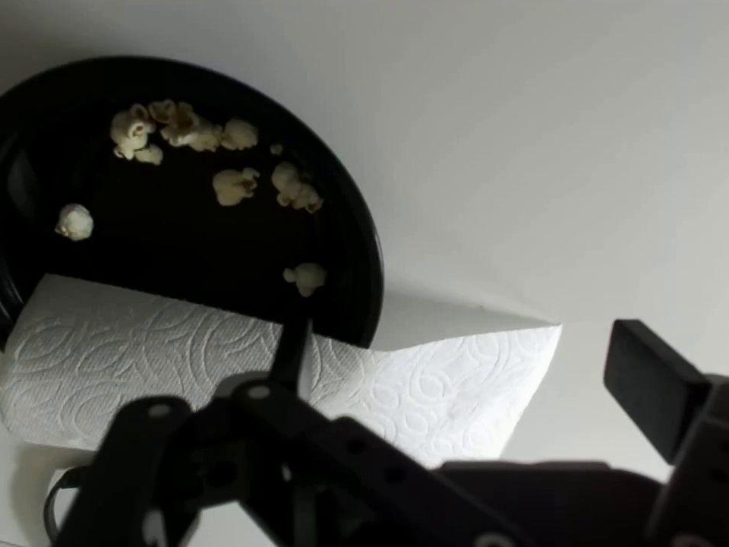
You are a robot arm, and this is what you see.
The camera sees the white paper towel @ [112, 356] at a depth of 24.5 centimeters.
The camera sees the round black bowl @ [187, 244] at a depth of 27.3 centimeters.
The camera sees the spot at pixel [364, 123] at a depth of 24.7 centimeters.
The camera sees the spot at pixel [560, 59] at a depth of 23.2 centimeters.
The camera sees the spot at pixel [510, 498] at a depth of 8.9 centimeters.
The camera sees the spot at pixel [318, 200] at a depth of 25.7 centimeters.
